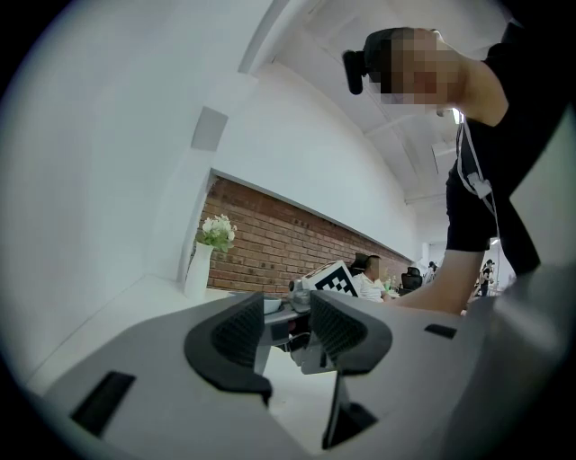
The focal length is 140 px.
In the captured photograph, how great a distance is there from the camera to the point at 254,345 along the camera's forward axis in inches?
3.61

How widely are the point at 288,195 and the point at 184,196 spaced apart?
65.3 centimetres

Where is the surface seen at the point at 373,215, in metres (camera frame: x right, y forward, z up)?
(1.140, 1.640, 0.189)

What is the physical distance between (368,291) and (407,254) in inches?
103.85

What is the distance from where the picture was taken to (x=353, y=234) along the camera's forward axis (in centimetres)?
160.4

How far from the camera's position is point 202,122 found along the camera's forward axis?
20.18 inches

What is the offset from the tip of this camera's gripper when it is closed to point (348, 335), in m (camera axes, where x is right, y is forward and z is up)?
(0.031, -0.040, -0.015)

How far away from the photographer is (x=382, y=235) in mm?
1785

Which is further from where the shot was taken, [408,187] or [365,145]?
[408,187]

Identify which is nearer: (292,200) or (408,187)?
(292,200)

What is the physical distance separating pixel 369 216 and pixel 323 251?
2.701 feet

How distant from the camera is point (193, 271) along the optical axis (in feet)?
1.555

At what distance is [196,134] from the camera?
54.4cm

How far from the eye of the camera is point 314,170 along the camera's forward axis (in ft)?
3.626

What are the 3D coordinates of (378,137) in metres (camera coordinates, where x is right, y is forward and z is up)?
(1.505, 1.758, 1.524)

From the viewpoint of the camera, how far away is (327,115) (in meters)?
1.281

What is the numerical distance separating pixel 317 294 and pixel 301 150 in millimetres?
1179

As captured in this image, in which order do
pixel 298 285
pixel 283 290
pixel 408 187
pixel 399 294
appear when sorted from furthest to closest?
1. pixel 408 187
2. pixel 399 294
3. pixel 283 290
4. pixel 298 285

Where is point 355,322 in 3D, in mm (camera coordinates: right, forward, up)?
(39, 66, -55)

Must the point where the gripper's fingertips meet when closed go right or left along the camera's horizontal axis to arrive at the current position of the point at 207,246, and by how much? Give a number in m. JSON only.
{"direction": "left", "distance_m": 0.332}

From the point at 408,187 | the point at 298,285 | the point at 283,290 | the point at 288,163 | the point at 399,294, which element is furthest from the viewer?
the point at 408,187

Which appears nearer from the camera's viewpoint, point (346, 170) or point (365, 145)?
point (346, 170)

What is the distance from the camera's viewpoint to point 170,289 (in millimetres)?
445

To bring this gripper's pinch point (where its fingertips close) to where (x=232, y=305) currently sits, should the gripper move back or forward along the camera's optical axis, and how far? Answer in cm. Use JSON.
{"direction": "back", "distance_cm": 2.7}

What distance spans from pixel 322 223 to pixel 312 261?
39.3cm

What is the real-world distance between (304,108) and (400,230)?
109.74 inches

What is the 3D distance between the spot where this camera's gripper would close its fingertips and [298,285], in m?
0.100
